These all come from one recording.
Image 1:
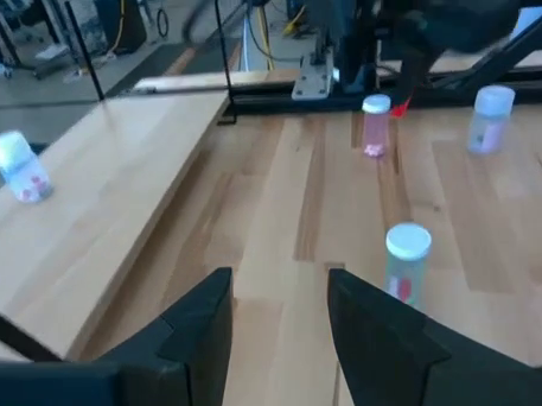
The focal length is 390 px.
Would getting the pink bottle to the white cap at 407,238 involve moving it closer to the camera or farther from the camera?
Closer.
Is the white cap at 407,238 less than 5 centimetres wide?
Yep.
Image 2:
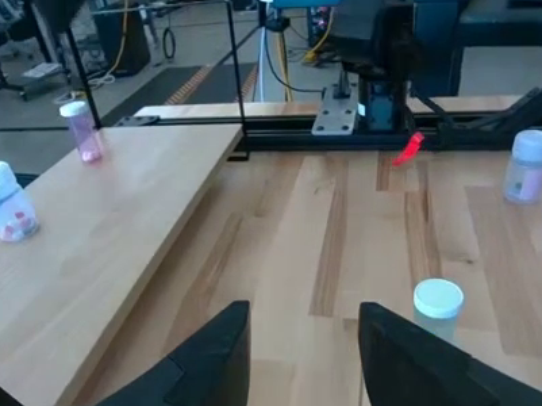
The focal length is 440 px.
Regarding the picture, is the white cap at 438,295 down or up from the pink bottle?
Down.
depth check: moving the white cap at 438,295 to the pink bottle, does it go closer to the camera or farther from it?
Farther.
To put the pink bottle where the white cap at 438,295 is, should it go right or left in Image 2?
Right.
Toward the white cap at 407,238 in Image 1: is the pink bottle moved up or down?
Down.
